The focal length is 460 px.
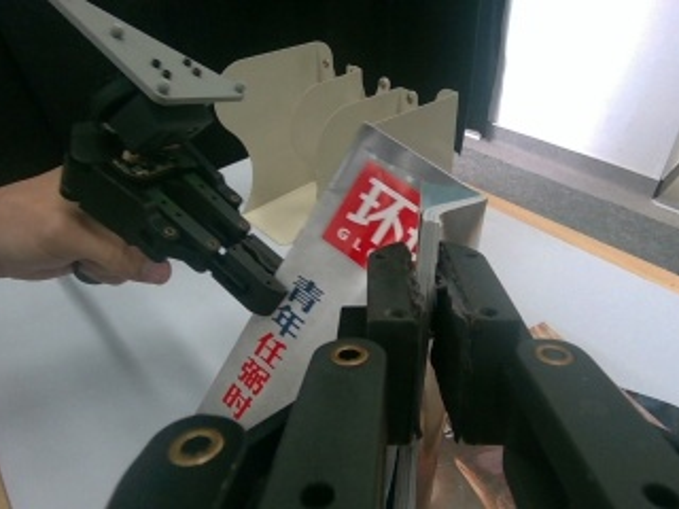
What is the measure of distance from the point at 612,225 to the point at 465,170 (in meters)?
0.601

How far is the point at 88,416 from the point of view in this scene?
0.369 metres

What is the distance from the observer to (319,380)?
65mm

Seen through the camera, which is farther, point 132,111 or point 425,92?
point 425,92

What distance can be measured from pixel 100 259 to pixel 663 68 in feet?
5.694

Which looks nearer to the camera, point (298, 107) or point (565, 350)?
point (565, 350)

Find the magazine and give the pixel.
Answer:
(378, 213)

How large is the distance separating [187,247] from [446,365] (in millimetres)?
199

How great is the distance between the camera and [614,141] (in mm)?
1621

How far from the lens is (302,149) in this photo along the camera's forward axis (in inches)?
19.62

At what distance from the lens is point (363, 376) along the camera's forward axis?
65 millimetres

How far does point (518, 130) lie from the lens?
190.3 centimetres

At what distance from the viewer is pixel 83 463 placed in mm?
339

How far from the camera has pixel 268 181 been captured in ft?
1.818

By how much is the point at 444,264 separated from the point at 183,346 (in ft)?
1.189

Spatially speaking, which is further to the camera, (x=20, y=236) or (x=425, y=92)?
(x=425, y=92)

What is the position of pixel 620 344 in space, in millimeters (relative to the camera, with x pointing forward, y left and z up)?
(369, -238, -77)

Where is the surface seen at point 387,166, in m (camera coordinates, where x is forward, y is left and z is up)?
(0.208, -0.022, 0.040)
